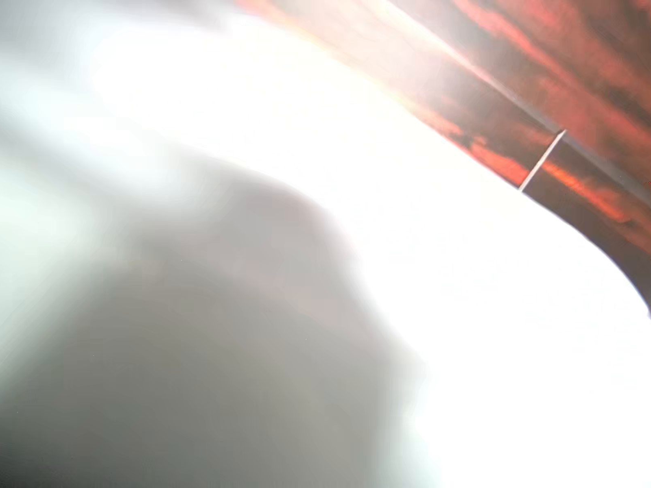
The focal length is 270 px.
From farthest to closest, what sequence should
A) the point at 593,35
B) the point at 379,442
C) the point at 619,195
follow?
the point at 619,195 > the point at 593,35 > the point at 379,442

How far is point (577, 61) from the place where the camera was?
23.8 centimetres

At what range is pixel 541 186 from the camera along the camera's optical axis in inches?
10.79

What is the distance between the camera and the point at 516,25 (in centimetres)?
22.7

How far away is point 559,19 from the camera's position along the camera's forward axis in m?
0.23

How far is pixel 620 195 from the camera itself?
28.0 cm

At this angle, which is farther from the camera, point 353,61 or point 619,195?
point 619,195

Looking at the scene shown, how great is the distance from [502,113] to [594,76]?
0.07 m

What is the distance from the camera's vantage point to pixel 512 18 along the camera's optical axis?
22.5 cm

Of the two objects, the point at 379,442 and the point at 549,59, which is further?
the point at 549,59

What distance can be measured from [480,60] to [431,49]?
4.3 cm

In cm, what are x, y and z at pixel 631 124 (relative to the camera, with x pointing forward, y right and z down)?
(25.5, 27.0, -9.9)

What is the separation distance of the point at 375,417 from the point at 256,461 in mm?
31

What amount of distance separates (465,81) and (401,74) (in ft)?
0.18

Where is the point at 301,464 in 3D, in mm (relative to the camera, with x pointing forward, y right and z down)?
(64, -6, 48)

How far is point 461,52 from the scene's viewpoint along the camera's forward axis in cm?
23.4

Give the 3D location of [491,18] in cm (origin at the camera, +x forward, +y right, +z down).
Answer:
(22.6, 13.2, -16.9)

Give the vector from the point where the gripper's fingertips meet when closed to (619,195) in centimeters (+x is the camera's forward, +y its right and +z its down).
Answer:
(18.5, 28.9, -9.4)

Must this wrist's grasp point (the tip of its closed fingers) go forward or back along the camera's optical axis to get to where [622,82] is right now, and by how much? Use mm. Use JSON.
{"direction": "forward", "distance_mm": 147}

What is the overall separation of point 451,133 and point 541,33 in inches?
3.66

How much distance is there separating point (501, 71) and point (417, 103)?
2.82 inches

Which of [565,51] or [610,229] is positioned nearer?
[565,51]

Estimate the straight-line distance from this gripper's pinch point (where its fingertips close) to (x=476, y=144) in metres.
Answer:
0.26

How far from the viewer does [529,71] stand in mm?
240

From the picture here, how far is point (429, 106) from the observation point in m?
0.25

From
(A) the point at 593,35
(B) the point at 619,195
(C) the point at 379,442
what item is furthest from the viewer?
(B) the point at 619,195
